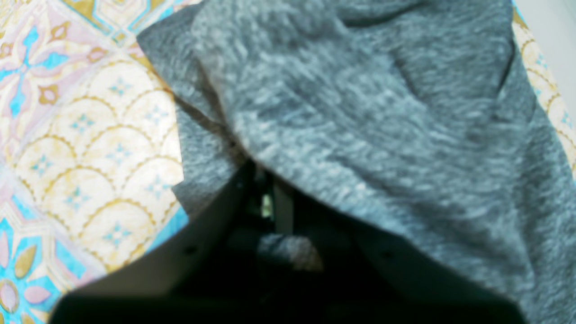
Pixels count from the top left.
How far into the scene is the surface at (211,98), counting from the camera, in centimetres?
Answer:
11.3 centimetres.
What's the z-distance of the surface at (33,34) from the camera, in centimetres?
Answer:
13.7 centimetres.
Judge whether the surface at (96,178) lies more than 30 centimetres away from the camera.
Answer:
No.
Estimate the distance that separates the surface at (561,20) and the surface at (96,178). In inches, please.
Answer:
11.9 inches.
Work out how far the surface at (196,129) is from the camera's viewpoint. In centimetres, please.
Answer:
11.7 centimetres.
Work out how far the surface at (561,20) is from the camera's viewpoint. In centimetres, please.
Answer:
16.4 centimetres.
